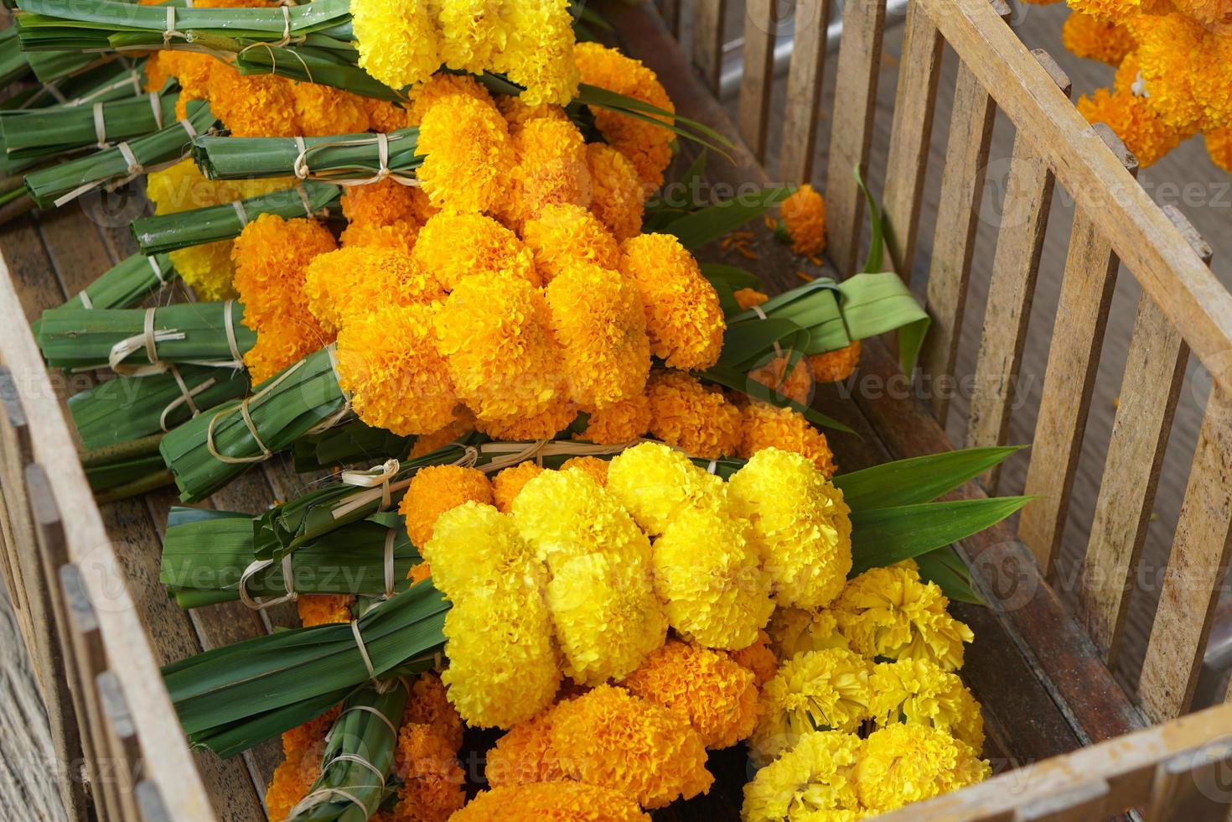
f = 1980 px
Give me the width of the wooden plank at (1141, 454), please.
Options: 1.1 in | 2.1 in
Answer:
1.1 in
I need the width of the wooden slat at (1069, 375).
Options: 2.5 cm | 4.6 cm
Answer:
2.5 cm
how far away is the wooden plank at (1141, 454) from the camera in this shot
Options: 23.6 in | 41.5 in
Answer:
41.5 in
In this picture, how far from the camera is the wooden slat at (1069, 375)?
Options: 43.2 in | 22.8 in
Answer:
43.2 in
